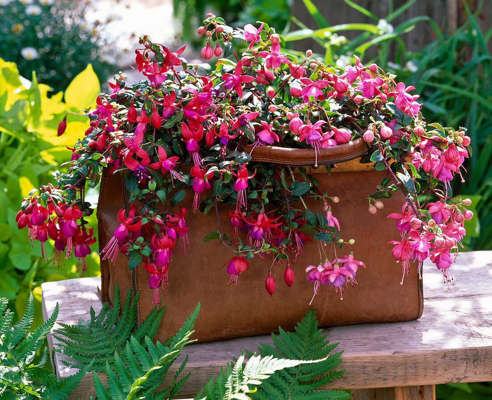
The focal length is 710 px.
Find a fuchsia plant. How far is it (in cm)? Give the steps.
Location: (217, 166)
Edges: (34, 190), (461, 159)
Size in pixels = √((461 - 34)² + (190 - 159)²) = 428 px
Real size ≈ 50.6 cm
Distance from the camera = focal length × real size / size in pixels = 710 × 50.6 / 428 = 83.9 cm
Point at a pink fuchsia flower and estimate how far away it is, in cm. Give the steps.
Location: (121, 233)
Edges: (104, 259), (136, 208)
Size in pixels = √((136 - 104)² + (259 - 208)²) = 60 px
Real size ≈ 6.8 cm
Distance from the camera = focal length × real size / size in pixels = 710 × 6.8 / 60 = 80.5 cm
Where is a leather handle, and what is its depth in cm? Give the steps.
Location: (308, 153)
Edges: (243, 151), (367, 151)
Size in pixels = 367 - 243 = 124 px
Real size ≈ 14.3 cm
Distance from the camera = focal length × real size / size in pixels = 710 × 14.3 / 124 = 81.9 cm
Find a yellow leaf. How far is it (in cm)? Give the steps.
Location: (82, 90)
Edges: (73, 108), (93, 70)
Size in pixels = √((93 - 73)² + (108 - 70)²) = 43 px
Real size ≈ 8.3 cm
Distance from the camera = focal length × real size / size in pixels = 710 × 8.3 / 43 = 137.0 cm
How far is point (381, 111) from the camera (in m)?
0.865
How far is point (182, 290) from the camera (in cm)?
86.4
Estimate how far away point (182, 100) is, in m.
0.810
